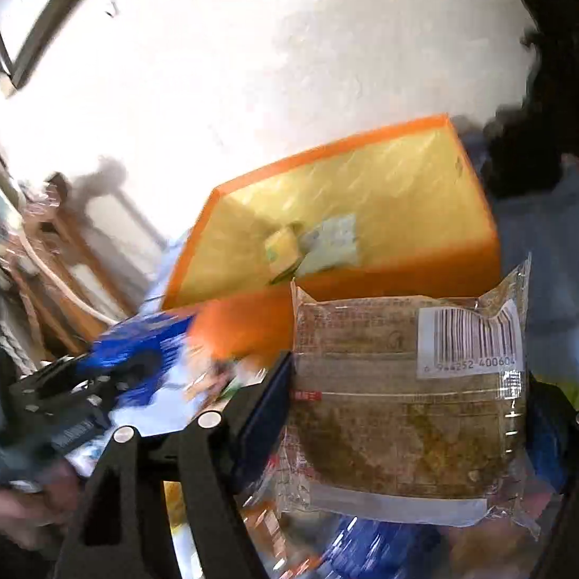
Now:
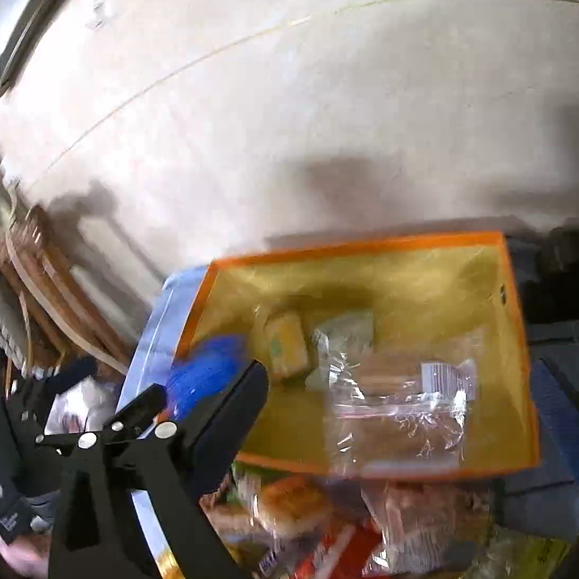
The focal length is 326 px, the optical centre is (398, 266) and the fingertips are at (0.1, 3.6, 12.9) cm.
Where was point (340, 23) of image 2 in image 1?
out of view
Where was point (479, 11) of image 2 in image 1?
out of view
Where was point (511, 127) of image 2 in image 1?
[439, 39]
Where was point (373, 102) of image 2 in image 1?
[333, 37]
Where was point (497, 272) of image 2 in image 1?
[451, 150]
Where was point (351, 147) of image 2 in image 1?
[321, 75]
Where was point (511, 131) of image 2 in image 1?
[440, 41]
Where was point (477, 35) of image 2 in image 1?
out of view
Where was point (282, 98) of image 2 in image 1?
[264, 46]
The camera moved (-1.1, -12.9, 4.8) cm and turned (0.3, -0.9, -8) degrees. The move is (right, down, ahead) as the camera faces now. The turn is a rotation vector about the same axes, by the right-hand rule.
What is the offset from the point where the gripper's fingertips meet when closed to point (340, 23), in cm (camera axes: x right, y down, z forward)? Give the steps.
Match in image 1: out of view, so can't triangulate
Estimated depth ≈ 20.1 cm
Right of the camera ≈ -4.6 cm
Down from the camera ≈ -19.2 cm
Offset = (right, down, depth) − fingertips = (-4.6, -19.2, 20.1) − (0.1, 3.6, 12.9) = (-4.7, -22.8, 7.2) cm
Between the fingers? no
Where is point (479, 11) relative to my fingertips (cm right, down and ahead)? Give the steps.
Match in image 1: out of view, so can't triangulate
Estimated depth ≈ 18.6 cm
Right of the camera ≈ 6.2 cm
Down from the camera ≈ -19.5 cm
Offset = (right, down, depth) − fingertips = (6.2, -19.5, 18.6) − (0.1, 3.6, 12.9) = (6.1, -23.1, 5.7) cm
Between the fingers? no
